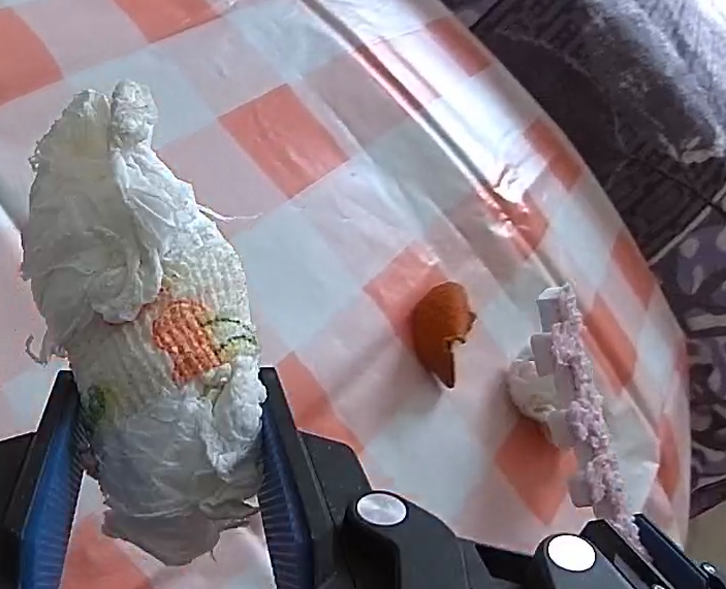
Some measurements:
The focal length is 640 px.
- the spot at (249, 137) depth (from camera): 32 cm
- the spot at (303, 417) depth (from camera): 27 cm
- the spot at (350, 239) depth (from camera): 33 cm
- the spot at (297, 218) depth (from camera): 31 cm
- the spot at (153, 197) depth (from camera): 10 cm
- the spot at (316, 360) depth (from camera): 29 cm
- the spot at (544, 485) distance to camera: 34 cm
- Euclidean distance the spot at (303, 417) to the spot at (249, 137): 15 cm
